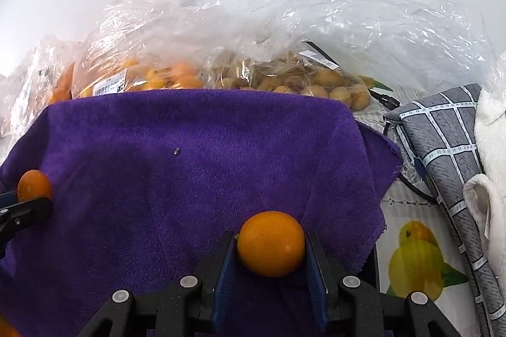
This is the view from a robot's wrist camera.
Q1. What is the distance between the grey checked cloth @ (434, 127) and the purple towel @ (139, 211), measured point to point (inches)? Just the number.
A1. 9.1

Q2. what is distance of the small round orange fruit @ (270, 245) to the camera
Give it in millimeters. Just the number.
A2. 100

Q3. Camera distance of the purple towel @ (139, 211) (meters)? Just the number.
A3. 0.136

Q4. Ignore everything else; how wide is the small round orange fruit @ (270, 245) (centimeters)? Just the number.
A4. 3.2

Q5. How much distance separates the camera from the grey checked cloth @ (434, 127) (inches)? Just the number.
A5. 5.9

